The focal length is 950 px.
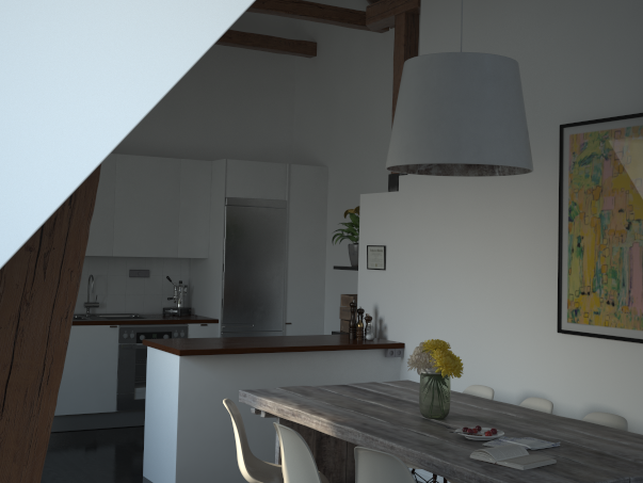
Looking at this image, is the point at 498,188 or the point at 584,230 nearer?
the point at 584,230

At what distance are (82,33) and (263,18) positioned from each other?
8.65m

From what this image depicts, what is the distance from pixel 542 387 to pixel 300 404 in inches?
61.2

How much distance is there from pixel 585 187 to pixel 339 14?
3.48 meters

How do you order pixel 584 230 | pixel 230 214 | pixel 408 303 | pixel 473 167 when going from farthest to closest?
pixel 230 214, pixel 408 303, pixel 584 230, pixel 473 167

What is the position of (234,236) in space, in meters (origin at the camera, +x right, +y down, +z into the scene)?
(-0.79, -0.05, 8.57)

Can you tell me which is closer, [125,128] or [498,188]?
[125,128]

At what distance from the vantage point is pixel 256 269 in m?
8.69

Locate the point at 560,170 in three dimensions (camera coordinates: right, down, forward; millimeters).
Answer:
(1355, -405, 5323)

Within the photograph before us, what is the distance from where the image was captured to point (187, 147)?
9.18 metres

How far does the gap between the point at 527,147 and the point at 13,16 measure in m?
3.44

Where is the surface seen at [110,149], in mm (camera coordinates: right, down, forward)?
(-262, -114, 1179)

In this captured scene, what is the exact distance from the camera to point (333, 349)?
643 cm

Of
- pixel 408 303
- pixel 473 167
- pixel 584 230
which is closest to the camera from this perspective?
pixel 473 167

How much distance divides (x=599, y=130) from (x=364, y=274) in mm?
2604

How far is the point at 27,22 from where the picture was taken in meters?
1.13

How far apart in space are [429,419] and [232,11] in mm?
3424

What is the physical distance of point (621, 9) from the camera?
499cm

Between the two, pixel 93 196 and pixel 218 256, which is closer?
pixel 93 196

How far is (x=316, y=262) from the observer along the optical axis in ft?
29.6

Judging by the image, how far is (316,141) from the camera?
931 centimetres

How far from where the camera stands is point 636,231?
15.9 feet

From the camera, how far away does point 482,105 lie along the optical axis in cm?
416
